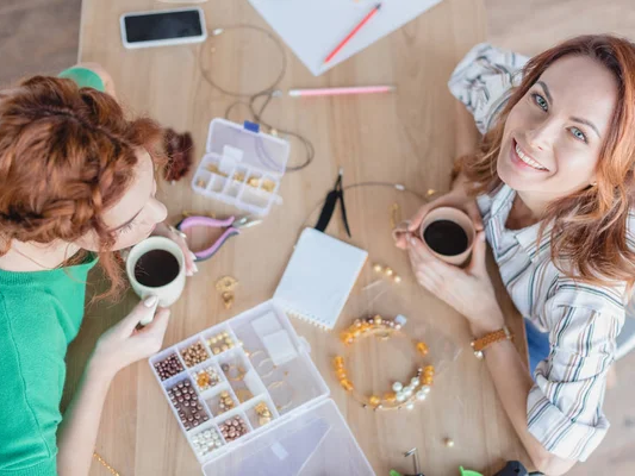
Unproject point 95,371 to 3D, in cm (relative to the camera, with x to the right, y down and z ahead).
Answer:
(-36, 22, 100)

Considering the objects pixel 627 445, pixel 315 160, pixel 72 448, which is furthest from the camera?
pixel 627 445

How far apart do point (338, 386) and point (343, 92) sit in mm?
618

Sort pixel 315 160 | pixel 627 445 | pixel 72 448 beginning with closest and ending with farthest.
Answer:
1. pixel 72 448
2. pixel 315 160
3. pixel 627 445

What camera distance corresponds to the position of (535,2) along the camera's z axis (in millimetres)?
2446

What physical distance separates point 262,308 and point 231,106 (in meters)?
0.45

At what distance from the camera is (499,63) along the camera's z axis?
4.33ft

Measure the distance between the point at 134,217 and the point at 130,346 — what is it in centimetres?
25

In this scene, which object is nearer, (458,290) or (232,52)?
(458,290)

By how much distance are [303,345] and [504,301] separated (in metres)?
0.40

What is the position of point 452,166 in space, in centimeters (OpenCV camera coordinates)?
(28, -15, 128)

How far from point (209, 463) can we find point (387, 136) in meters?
0.73

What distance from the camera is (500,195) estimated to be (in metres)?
1.20

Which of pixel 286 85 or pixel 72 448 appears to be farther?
pixel 286 85

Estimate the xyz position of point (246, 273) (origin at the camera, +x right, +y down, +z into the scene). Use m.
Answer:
(-0.14, 0.07, 1.15)

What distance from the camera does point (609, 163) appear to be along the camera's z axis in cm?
92

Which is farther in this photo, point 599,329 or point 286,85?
point 286,85

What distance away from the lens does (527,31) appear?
2.37 meters

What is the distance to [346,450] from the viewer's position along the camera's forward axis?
1.04m

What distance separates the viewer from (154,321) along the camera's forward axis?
1.05 m

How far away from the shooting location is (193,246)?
1.16 metres

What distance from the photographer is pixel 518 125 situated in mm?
1025

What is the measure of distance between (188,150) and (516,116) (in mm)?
623
